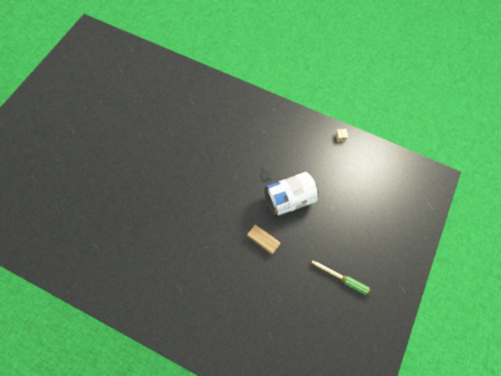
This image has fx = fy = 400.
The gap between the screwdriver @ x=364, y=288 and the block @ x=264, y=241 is 3 inches.
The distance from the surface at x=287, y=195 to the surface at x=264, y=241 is 5 inches.
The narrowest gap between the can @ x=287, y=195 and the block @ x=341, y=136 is 6 inches.
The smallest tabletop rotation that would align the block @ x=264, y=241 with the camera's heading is 56 deg.
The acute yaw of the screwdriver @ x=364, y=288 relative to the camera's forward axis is 65 deg.
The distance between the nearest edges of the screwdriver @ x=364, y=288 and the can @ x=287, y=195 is 5 inches.
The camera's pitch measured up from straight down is 23 deg.
